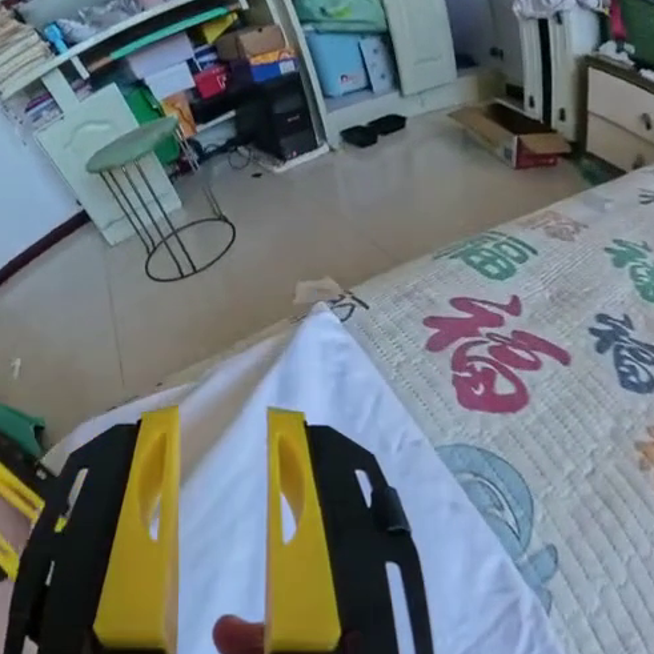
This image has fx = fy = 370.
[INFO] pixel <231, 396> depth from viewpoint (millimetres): 248
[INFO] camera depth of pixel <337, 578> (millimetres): 61
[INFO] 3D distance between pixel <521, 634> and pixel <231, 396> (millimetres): 228
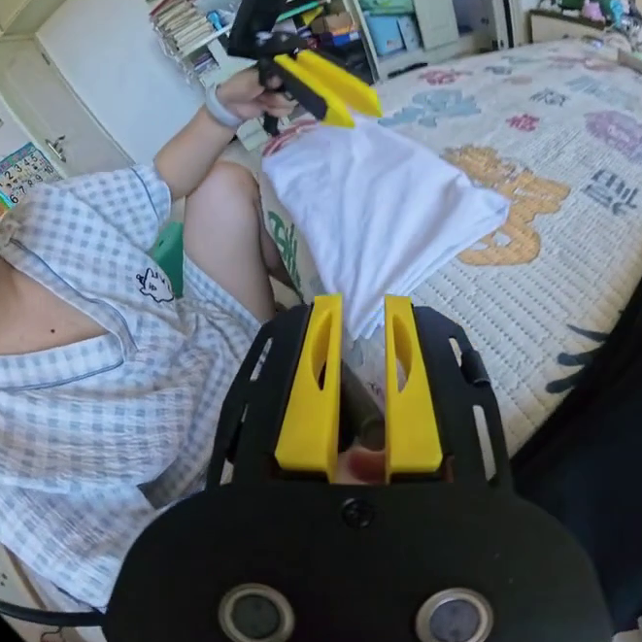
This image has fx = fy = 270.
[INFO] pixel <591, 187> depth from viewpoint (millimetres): 176
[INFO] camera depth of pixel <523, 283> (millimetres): 182
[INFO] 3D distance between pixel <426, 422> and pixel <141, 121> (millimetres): 2658
